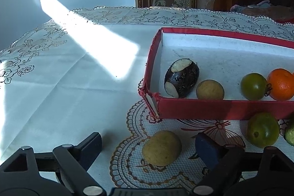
[INFO] breadth of the tan fruit at pixel (161, 148): 3 centimeters
[INFO] further back: the tan longan at pixel (209, 89) or the tan fruit at pixel (161, 148): the tan longan
